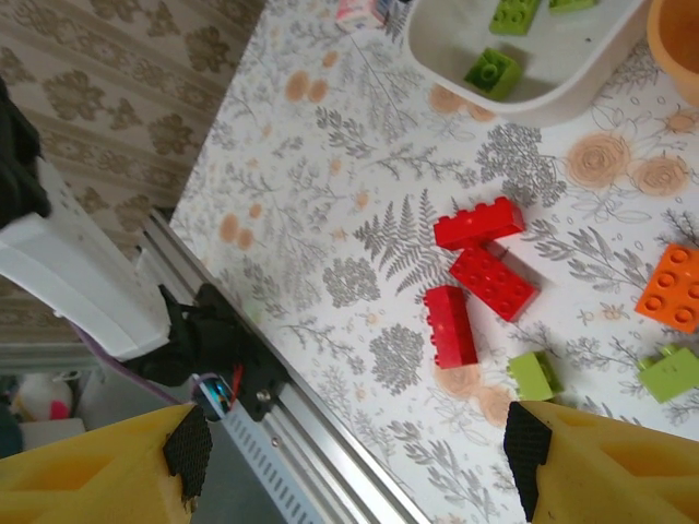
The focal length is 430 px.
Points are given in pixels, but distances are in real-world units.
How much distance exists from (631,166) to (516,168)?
0.264ft

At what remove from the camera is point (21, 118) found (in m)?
0.246

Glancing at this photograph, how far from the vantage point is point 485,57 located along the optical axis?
34.9 centimetres

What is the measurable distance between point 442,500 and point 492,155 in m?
0.287

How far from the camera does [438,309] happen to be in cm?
33.5

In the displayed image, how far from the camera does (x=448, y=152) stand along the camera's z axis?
38.4 centimetres

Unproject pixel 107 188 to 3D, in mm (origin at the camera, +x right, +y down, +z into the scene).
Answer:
(-373, -112, 644)

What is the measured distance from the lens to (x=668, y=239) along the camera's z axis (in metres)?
0.276

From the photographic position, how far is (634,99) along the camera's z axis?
0.300 meters

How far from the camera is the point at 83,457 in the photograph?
69 millimetres

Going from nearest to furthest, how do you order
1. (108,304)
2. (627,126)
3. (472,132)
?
(627,126) → (108,304) → (472,132)

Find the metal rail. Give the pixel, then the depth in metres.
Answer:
[295, 404], 0.455 metres

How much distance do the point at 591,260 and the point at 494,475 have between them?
17.6 centimetres

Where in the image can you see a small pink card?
(360, 11)

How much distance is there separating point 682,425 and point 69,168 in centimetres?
72.9

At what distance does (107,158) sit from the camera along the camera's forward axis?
0.624m

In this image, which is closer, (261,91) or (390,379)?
(390,379)

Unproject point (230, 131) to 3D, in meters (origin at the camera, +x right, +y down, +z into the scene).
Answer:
(-0.171, -0.183, 0.598)
